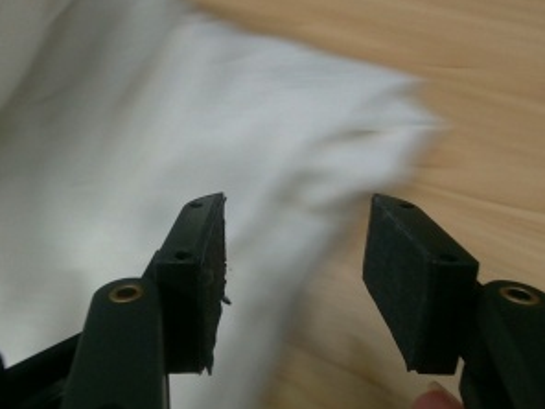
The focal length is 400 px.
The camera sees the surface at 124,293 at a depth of 2.7 in.
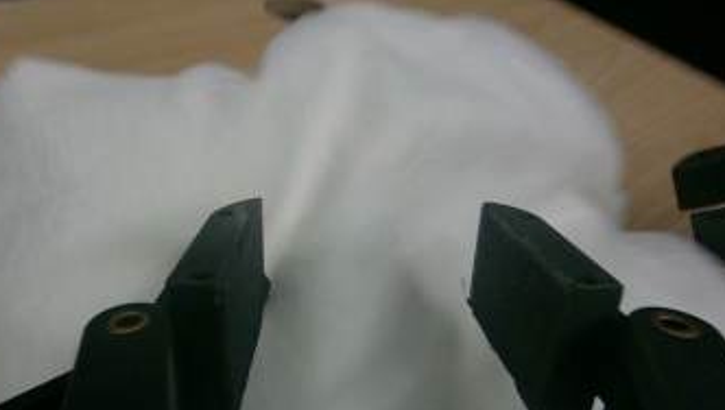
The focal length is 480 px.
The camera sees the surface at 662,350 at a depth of 2.5 in.
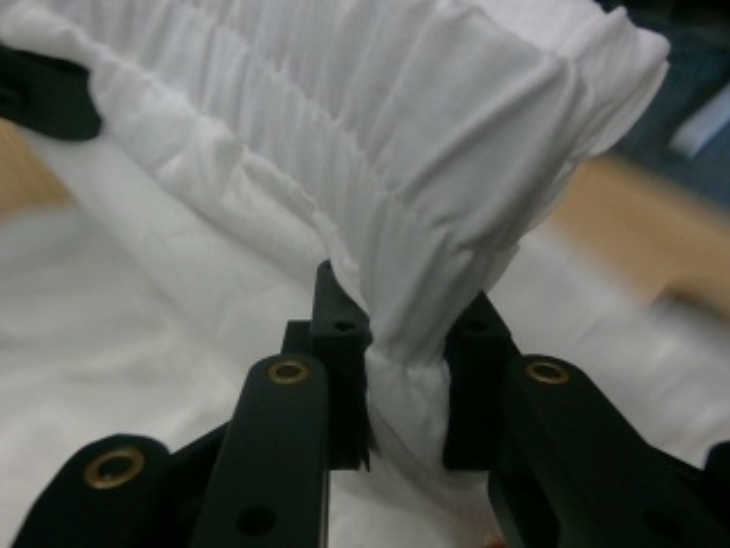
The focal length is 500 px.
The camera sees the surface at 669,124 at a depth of 57.7 in.
